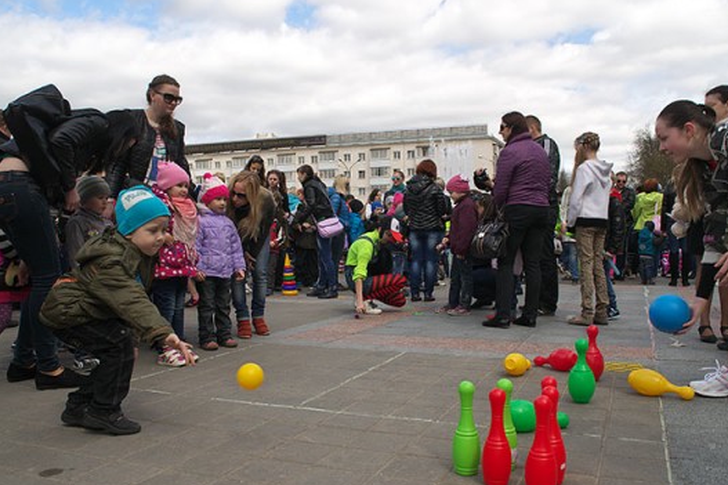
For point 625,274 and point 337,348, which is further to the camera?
point 625,274

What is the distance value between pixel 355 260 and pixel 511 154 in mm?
2559

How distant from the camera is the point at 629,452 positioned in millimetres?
3082

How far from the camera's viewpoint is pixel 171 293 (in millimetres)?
5732

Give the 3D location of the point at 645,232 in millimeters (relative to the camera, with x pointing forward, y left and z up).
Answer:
(12245, -5581, 190)

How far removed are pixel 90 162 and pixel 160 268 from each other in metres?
1.09

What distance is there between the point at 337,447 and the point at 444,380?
1510 millimetres

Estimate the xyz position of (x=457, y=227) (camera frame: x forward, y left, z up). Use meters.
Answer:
(8.03, -1.22, 0.20)

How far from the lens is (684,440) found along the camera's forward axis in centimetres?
326

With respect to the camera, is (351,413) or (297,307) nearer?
(351,413)

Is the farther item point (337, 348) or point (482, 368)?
point (337, 348)

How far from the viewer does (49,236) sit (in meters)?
4.45

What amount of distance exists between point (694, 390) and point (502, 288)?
2.99 meters

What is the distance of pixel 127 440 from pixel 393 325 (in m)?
4.23

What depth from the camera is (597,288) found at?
7.07m

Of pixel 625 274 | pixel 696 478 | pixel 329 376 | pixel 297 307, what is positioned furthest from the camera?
pixel 625 274

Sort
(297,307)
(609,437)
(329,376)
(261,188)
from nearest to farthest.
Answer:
(609,437)
(329,376)
(261,188)
(297,307)

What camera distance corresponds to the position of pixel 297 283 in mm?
12234

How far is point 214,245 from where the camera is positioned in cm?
611

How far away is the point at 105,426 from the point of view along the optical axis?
11.6ft

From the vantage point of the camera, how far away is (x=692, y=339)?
611cm

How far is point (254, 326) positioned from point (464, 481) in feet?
14.6

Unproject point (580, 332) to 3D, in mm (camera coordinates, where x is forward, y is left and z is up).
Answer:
(6603, -2319, -961)
